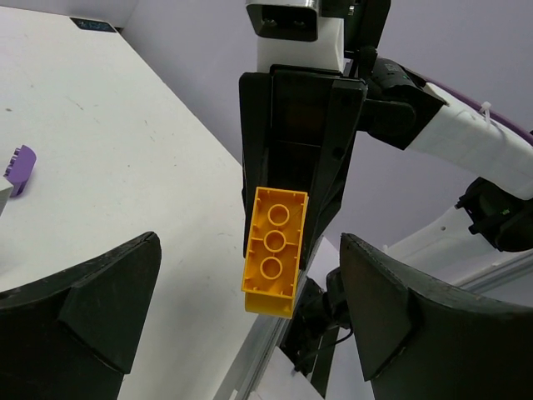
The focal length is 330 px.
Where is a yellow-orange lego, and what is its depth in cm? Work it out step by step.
Location: (278, 217)
Endpoints: (265, 313), (281, 190)
Span in pixels = √((281 − 265)² + (313 − 190)²) = 124 px
Real span ≈ 8.0 cm
Depth = focal length × real span / span in pixels = 330 × 8.0 / 124 = 21.3 cm
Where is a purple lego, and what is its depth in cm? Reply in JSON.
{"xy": [19, 170], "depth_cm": 38.6}
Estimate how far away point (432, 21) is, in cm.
61.7
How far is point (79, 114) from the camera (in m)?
0.545
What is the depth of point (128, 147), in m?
0.581
